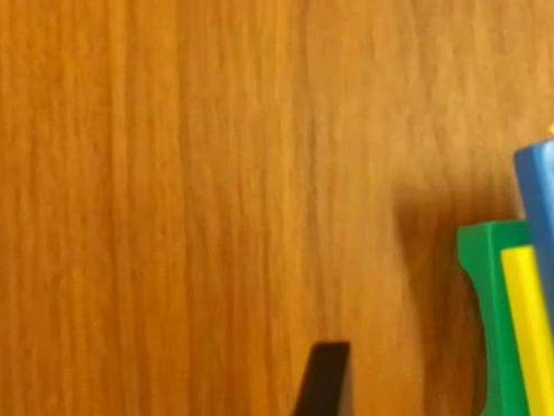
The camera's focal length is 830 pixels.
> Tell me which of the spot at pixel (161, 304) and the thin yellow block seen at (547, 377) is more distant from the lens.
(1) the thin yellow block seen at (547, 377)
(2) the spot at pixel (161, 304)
(2) the spot at pixel (161, 304)
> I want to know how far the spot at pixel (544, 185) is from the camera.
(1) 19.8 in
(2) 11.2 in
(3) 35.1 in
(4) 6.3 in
(4) 6.3 in
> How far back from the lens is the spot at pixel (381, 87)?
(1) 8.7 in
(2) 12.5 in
(1) 8.7 in
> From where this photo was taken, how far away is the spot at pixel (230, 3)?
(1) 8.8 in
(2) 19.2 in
(1) 8.8 in
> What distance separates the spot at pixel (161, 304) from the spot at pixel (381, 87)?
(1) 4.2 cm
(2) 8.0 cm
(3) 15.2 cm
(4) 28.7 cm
(2) 8.0 cm
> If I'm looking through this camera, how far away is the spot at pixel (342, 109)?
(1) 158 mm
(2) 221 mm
(2) 221 mm
